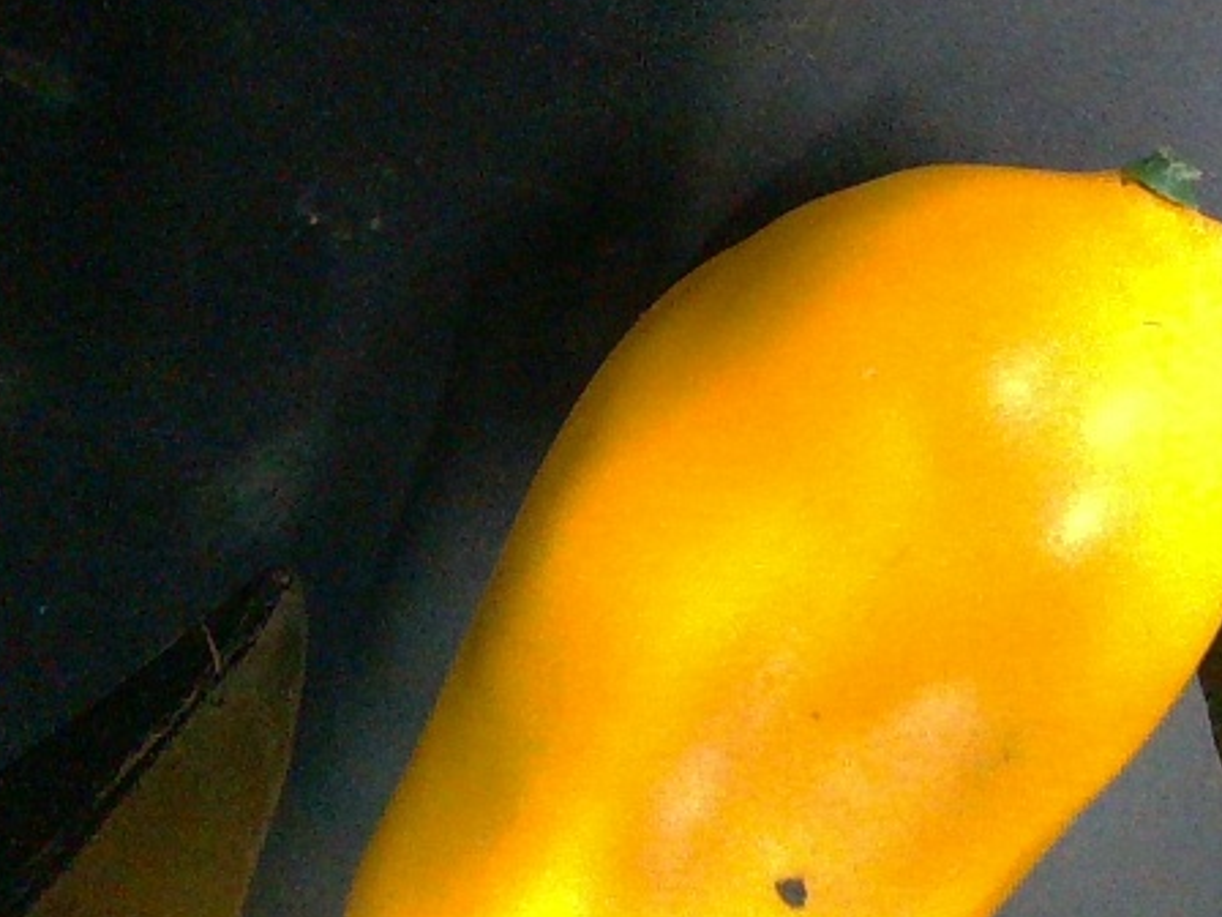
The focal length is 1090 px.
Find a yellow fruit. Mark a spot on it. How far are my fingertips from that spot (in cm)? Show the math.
Where the fingertips would meet: pixel (746, 612), depth ~ 10.0 cm
Yellow fruit: pixel (887, 533), depth ~ 8.4 cm
Ahead = object depth - fingertip depth = 8.4 - 10.0 = -1.6 cm
Right of the fingertips ~ 1.0 cm
Down from the fingertips ~ -1.0 cm
Straight-line distance = sqrt(ahead**2 + right**2 + down**2) = sqrt((-1.6)**2 + 1.0**2 + (-1.0)**2) = 2.1 cm
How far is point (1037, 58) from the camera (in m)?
0.119
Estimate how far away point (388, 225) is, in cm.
13.0
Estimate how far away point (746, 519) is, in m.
0.087
